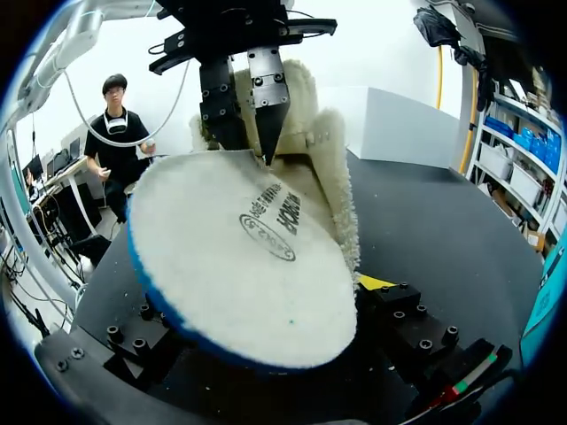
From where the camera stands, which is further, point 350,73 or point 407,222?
point 350,73

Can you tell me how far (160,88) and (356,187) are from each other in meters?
1.625

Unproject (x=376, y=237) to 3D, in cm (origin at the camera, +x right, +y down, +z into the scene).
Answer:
(8.4, 2.5, 15.7)

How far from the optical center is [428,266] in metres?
0.122

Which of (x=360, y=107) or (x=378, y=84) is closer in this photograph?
(x=360, y=107)

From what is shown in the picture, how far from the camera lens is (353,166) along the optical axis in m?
0.299

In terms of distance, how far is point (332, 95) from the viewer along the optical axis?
0.428 metres

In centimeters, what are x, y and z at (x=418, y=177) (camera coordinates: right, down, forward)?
(24.4, -6.0, 27.6)

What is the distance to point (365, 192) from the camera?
224 millimetres

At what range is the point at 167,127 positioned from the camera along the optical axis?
1269 mm

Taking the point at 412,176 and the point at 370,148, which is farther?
the point at 370,148

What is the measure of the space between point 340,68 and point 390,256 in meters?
1.306

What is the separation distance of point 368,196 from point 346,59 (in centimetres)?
124.9

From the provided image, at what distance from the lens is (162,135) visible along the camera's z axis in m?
1.301

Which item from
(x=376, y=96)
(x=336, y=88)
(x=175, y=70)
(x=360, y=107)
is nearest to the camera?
(x=376, y=96)

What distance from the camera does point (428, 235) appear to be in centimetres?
15.4

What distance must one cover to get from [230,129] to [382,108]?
0.294 metres

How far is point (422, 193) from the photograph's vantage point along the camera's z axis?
22.7 cm

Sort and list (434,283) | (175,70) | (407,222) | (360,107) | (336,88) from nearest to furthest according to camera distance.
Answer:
(434,283)
(407,222)
(360,107)
(336,88)
(175,70)

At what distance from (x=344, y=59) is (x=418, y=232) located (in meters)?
1.301

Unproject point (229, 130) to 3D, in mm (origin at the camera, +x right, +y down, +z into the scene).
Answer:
(-37, -54, 115)

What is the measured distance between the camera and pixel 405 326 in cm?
4.9
